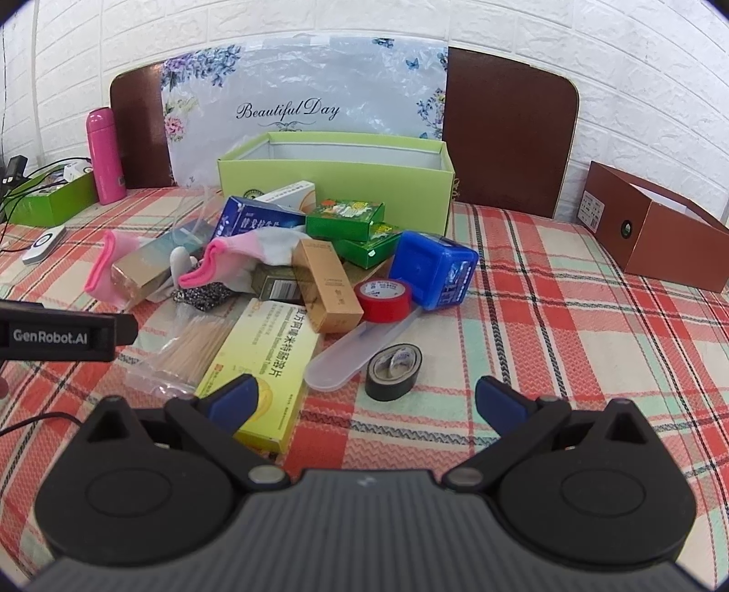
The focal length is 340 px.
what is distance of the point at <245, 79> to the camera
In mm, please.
432 mm
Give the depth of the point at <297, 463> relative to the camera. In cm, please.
18.2 cm
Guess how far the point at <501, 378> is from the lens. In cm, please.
24.4 cm
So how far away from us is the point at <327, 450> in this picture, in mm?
191 mm
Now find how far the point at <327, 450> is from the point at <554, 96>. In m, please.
0.537 m
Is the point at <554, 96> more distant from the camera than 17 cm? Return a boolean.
true
